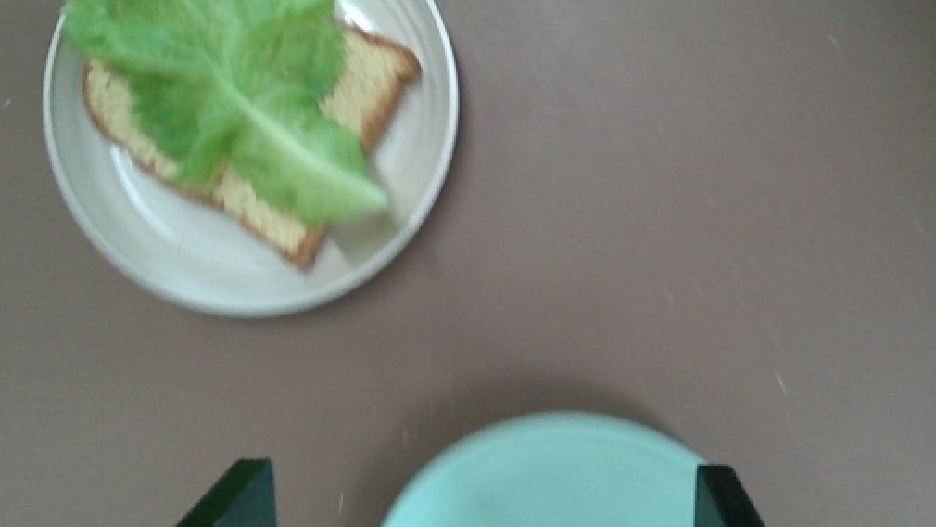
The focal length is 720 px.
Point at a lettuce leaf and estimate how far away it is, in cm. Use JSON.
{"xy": [223, 38], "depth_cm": 31.4}
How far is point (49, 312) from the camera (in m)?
0.367
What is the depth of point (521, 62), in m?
0.354
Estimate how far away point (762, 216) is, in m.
0.349
